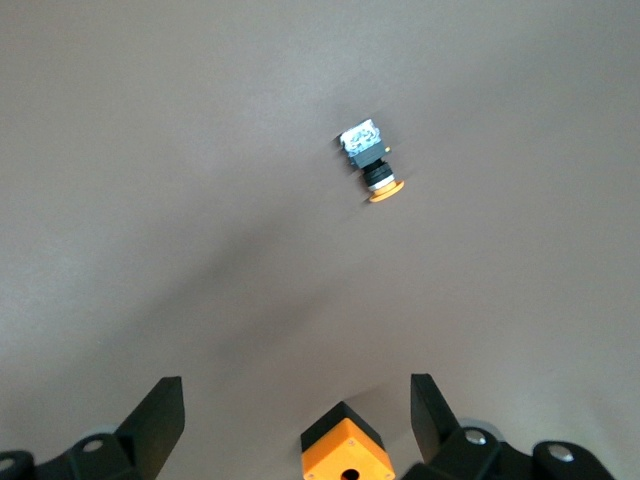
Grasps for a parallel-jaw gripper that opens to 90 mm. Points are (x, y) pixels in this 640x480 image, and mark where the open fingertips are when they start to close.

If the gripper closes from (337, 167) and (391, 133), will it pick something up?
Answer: Yes

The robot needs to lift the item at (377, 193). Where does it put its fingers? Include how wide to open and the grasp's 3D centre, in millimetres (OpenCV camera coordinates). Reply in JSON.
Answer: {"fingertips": [[344, 174], [395, 144]], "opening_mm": 60, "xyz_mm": [49, -83, 394]}

